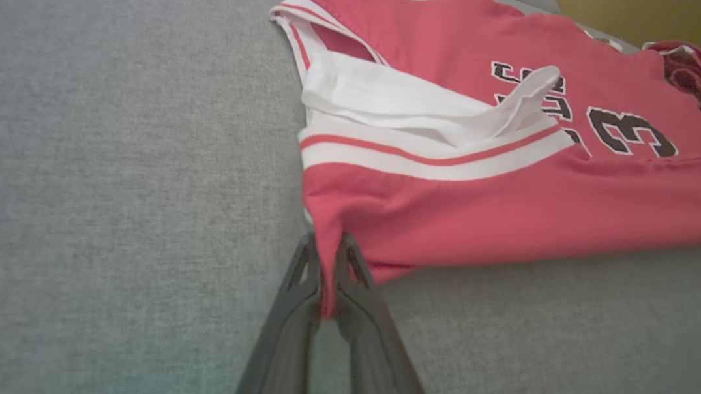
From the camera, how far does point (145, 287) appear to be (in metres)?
0.093

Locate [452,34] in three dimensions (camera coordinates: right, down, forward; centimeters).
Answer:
(7.1, -11.3, 23.2)

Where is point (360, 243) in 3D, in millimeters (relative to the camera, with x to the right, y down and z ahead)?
(3, 16, 109)

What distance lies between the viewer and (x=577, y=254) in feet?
0.488

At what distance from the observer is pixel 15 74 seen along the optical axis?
0.116m

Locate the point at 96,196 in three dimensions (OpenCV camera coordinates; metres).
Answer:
(-0.087, 0.000, 0.102)

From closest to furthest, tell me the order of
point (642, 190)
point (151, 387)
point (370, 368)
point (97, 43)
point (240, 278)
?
point (370, 368)
point (151, 387)
point (240, 278)
point (97, 43)
point (642, 190)

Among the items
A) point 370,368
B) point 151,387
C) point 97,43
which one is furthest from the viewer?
point 97,43

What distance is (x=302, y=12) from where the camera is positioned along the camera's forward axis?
180 mm

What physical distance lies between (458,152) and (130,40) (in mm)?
160

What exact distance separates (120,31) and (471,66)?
0.203 meters

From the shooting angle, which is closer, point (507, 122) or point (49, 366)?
point (49, 366)

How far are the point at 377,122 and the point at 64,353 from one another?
141 millimetres

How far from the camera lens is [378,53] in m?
0.187

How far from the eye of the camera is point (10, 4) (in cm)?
13.7

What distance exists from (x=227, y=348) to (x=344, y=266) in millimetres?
46

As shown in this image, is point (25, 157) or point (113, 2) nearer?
point (25, 157)

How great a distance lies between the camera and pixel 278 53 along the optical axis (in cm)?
17.1

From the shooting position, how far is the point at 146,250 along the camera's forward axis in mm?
99

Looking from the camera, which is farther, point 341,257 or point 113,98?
point 113,98

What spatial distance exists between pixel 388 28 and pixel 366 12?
0.018m

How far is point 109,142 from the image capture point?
113mm
